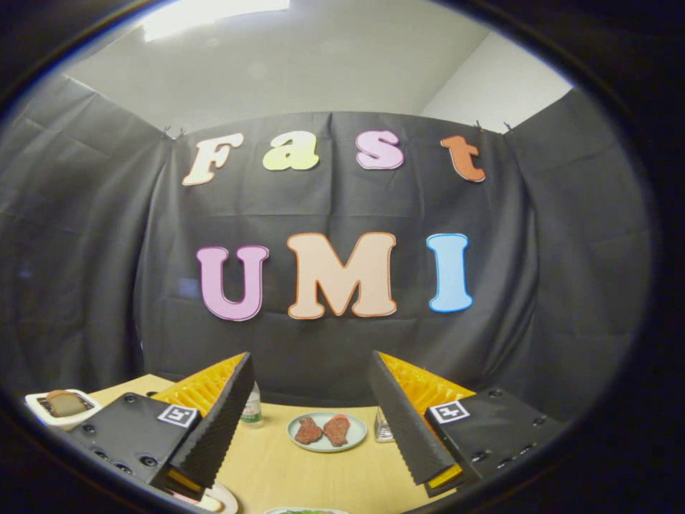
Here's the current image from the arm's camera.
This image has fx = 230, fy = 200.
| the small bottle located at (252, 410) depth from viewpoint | 43.1 centimeters |
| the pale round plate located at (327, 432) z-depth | 42.4 centimeters |
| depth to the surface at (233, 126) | 88.5 centimeters |
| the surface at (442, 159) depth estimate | 80.4 centimeters |
